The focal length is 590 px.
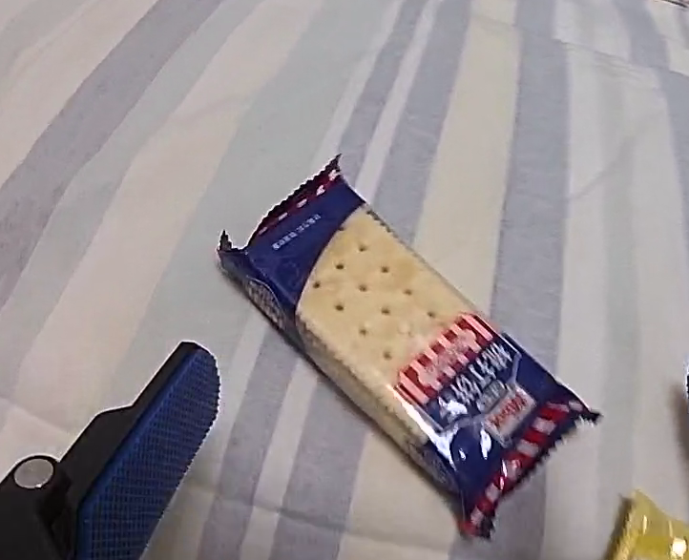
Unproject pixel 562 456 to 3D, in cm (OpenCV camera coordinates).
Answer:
(6.8, 6.0, 17.7)

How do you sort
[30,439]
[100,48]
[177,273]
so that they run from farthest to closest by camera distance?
[100,48] → [177,273] → [30,439]

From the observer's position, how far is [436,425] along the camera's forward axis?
16.0cm

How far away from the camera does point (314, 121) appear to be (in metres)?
0.239

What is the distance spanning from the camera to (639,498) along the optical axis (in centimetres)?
16.6

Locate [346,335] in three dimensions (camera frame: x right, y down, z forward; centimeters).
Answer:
(0.0, 1.6, 17.2)

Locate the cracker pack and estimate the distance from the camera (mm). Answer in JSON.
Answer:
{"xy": [401, 345], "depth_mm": 171}

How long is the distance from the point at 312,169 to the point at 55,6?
0.177 meters

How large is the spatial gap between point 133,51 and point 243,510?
204 mm

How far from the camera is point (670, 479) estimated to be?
0.570 ft

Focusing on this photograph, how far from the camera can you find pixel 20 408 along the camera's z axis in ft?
0.543

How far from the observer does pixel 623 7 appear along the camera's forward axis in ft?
1.320

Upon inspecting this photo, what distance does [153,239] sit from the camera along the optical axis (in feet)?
0.659

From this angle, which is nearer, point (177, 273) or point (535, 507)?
point (535, 507)

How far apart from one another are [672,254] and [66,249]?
238mm

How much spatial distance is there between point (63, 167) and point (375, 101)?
13.6 cm

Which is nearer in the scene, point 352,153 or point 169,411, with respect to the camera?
point 169,411

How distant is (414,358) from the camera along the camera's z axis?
16.9 cm
